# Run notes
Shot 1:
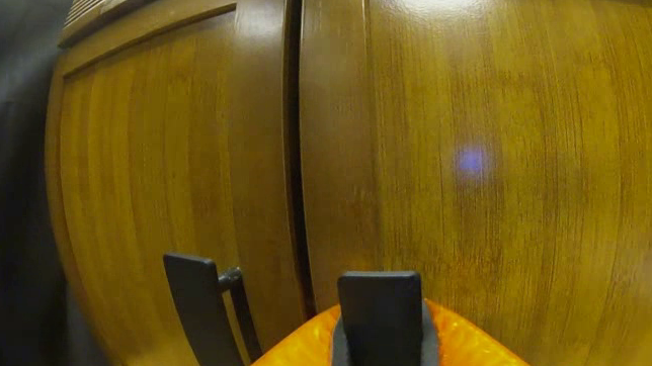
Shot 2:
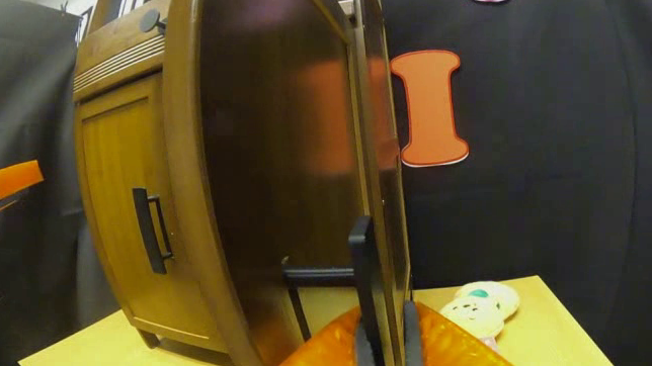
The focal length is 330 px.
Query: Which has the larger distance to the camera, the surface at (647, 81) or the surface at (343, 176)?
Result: The more distant is the surface at (647, 81).
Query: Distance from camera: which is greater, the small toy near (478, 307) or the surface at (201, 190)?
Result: The small toy near (478, 307) is further away.
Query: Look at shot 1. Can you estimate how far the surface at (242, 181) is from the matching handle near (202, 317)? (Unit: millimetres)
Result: Close to 79 millimetres.
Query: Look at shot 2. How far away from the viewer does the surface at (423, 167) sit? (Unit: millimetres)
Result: Approximately 785 millimetres.
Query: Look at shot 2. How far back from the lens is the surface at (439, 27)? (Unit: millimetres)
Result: Maybe 704 millimetres.
